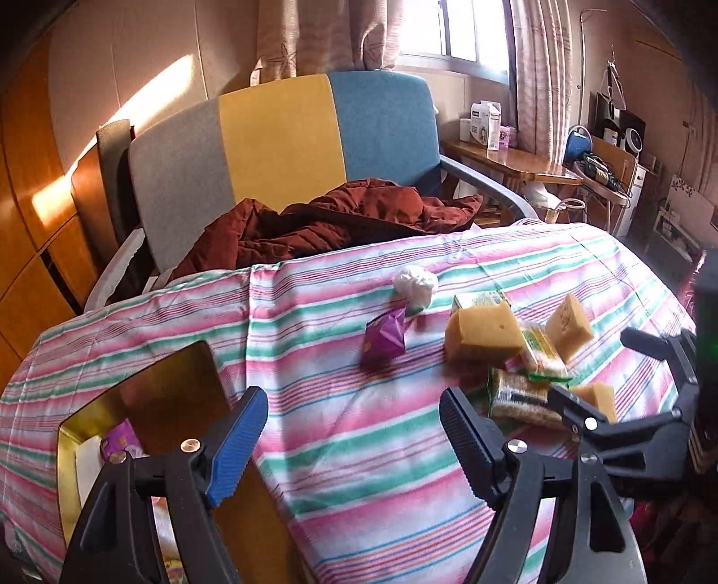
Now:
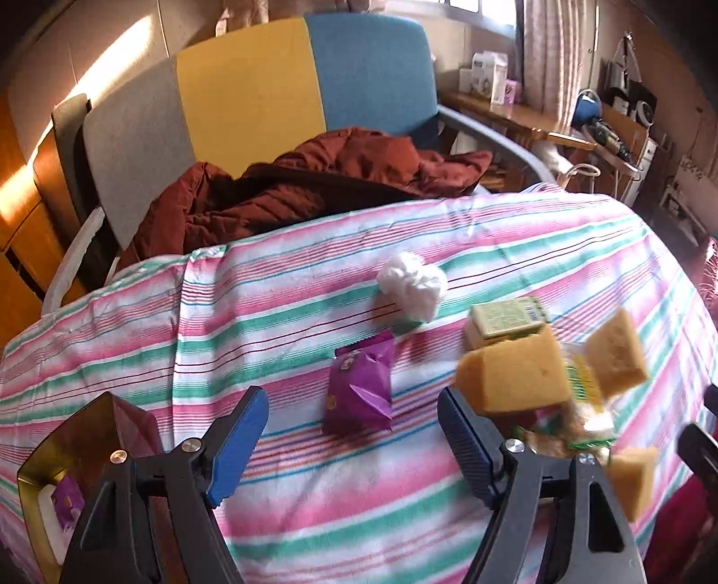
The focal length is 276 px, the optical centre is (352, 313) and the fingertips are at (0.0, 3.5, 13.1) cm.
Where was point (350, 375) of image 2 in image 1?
[379, 327]
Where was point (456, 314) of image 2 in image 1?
[445, 306]
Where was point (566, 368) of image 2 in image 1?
[523, 330]
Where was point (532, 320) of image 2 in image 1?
[497, 303]
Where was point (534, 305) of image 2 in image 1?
[499, 295]
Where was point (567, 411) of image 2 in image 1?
[525, 355]
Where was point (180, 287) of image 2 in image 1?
[246, 287]
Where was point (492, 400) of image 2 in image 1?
[466, 338]
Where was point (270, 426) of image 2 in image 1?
[322, 369]
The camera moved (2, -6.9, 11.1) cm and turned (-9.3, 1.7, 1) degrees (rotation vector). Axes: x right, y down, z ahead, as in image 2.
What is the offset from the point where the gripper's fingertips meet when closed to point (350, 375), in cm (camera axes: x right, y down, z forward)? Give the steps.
Match in image 1: (379, 327)
Lens distortion: small
With the camera's turn undone = (379, 327) rotated by (9.3, -1.7, -1) degrees = (371, 282)
Disparity in y = 282 - 375 = -93 px
Pixels from centre = 282 - 313 = -31 px
Depth = (focal length * move down - pixels from centre * move ahead) / disparity = (276 * (-6.9) - (-31) * 11.1) / (-93) = (-1904.4 - (-344.1)) / (-93) = -1560.3 / (-93) = 16.8 cm
Right of the camera = (x - centre x) * depth / focal length = (350 - 352) * 16.8 / 276 = -0.1 cm
Down from the camera = (y - centre y) * depth / focal length = (375 - 313) * 16.8 / 276 = 3.8 cm
Offset = (right, down, depth) - fingertips = (-0.1, 3.8, 16.8) - (0.0, 3.5, 13.1) = (-0.1, 0.3, 3.7) cm
If I closed now, would that point be between the fingertips? no
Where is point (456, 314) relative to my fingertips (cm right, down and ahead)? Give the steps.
Match in image 1: (445, 306)
Lens distortion: small
With the camera's turn undone = (445, 306) rotated by (9.3, -1.7, -1) degrees = (437, 259)
Disparity in y = 259 - 314 = -55 px
Pixels from centre = 259 - 313 = -54 px
Depth = (focal length * move down - pixels from centre * move ahead) / disparity = (276 * (-6.9) - (-54) * 11.1) / (-55) = (-1904.4 - (-599.4)) / (-55) = -1305 / (-55) = 23.7 cm
Right of the camera ~ 9.3 cm
Down from the camera ~ 0.1 cm
Offset = (right, down, depth) - fingertips = (9.3, 0.1, 23.7) - (0.0, 3.5, 13.1) = (9.3, -3.4, 10.6) cm
If I closed now, would that point be between the fingertips? no
